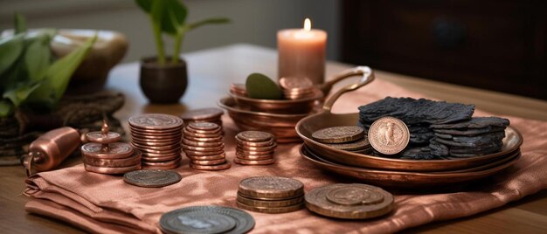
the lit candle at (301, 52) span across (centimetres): 4.6
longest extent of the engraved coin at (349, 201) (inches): 2.0
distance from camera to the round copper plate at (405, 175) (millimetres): 807
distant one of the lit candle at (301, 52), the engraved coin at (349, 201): lit candle
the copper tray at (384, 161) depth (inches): 31.8
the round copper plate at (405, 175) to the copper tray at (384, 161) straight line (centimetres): 1.5
